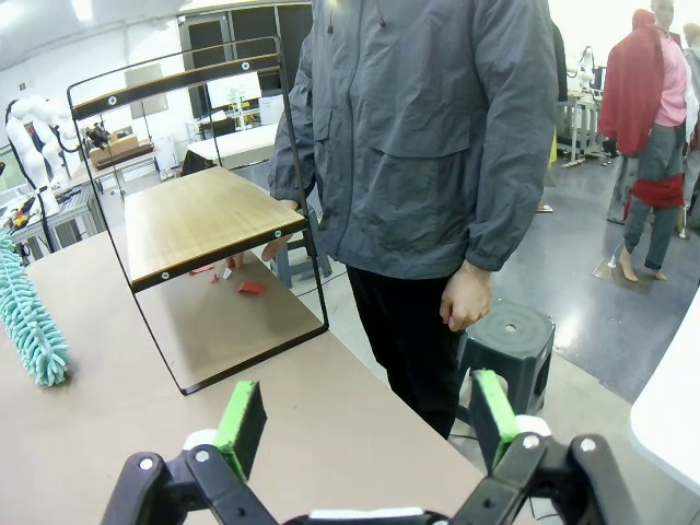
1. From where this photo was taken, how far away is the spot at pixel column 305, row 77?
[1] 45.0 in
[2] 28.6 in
2
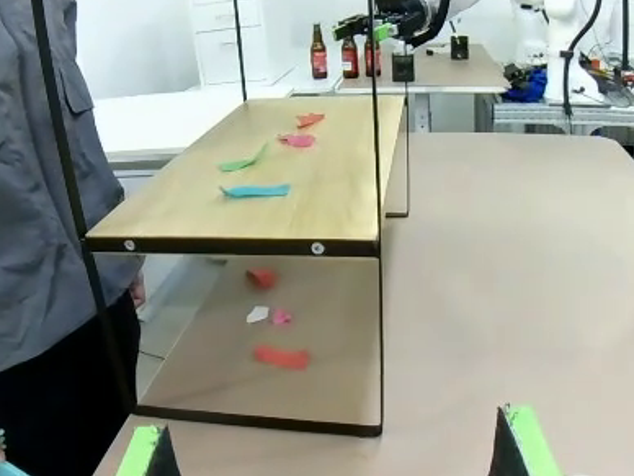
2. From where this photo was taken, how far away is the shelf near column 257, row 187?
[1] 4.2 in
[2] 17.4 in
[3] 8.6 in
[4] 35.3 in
2
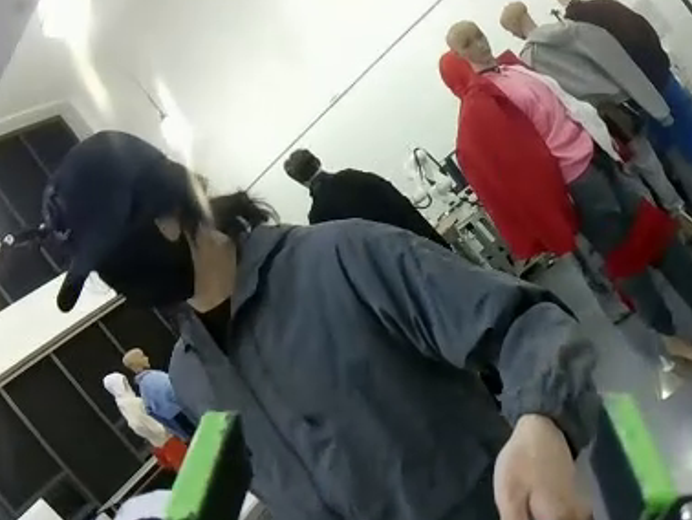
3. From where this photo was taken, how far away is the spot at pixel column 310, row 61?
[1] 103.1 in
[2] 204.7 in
2
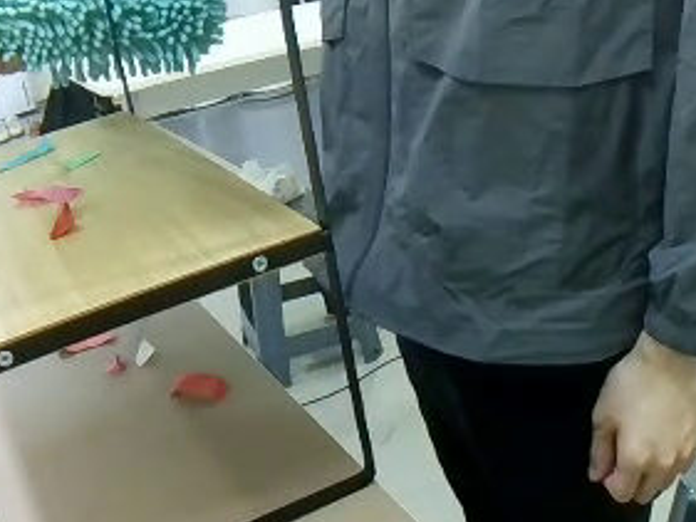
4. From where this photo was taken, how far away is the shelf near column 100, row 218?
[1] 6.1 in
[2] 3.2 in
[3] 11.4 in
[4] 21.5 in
4
